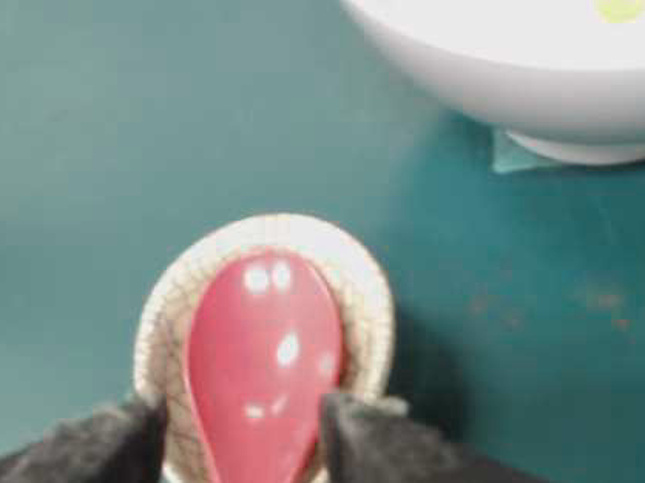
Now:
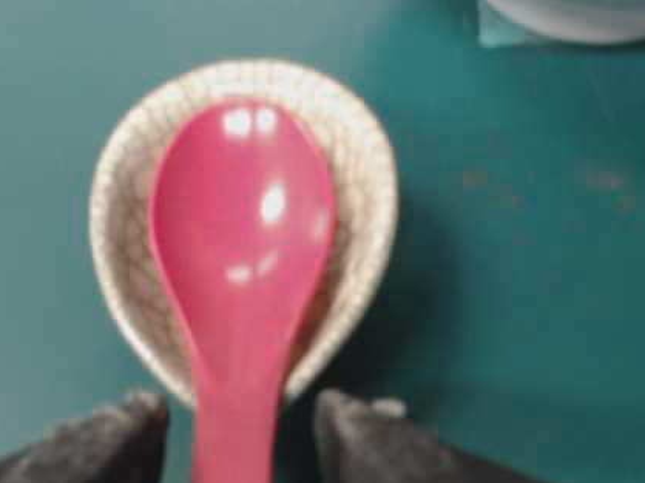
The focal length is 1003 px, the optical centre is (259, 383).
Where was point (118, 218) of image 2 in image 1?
[159, 360]
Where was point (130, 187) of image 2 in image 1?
[170, 332]
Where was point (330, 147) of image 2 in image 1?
[340, 289]
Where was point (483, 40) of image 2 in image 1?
[496, 168]
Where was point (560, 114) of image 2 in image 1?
[566, 236]
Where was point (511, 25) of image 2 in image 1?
[524, 151]
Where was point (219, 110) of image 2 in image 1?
[245, 261]
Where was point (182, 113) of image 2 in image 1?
[215, 264]
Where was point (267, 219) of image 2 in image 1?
[282, 360]
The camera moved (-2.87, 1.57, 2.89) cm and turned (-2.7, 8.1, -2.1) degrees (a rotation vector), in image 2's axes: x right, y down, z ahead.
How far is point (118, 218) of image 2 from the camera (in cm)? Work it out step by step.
In image 1: (159, 360)
Lens distortion: small
Corrected for the turn = (159, 360) rotated by (2.7, -8.1, 2.1) degrees = (14, 305)
Shift in x = 14 - 118 = -104 px
Pixels from centre = 14 - 259 = -245 px
Depth = (focal length × move right - pixels from centre × move ahead) / shift = (1003 × (-2.87) - (-245) × 2.89) / (-104) = (-2878.61 - (-708.05)) / (-104) = -2170.56 / (-104) = 20.9 cm
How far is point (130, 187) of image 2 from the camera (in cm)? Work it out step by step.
In image 1: (170, 332)
Lens distortion: small
Corrected for the turn = (170, 332) rotated by (2.7, -8.1, 2.1) degrees = (27, 277)
Shift in x = 27 - 130 = -103 px
Pixels from centre = 27 - 259 = -232 px
Depth = (focal length × move right - pixels from centre × move ahead) / shift = (1003 × (-2.87) - (-232) × 2.89) / (-103) = (-2878.61 - (-670.48)) / (-103) = -2208.13 / (-103) = 21.4 cm
